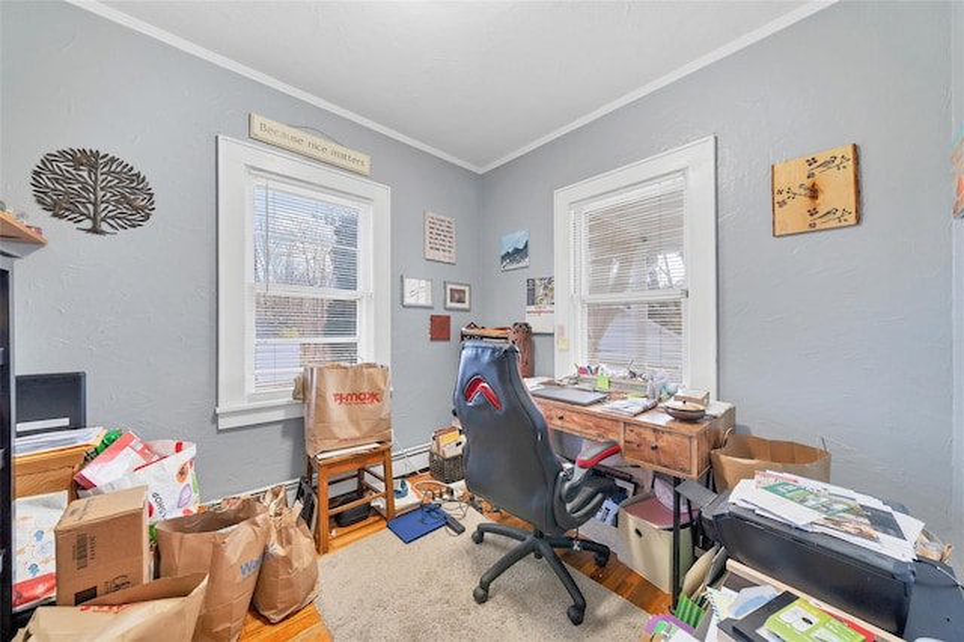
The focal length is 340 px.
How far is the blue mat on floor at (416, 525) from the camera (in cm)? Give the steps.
Edges: (393, 533), (443, 510)
Actual size ≈ 33.9 cm
Size in the image = sqrt((443 - 393)^2 + (533 - 510)^2) = 55 px
Distance = focal length * actual size / size in the image = 340 * 33.9 / 55 = 209.6 cm
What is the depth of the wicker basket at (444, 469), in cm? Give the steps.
Edges: (429, 467), (464, 467)
Actual size ≈ 27.6 cm
Size in the image = 464 - 429 = 35 px
Distance = focal length * actual size / size in the image = 340 * 27.6 / 35 = 268.1 cm
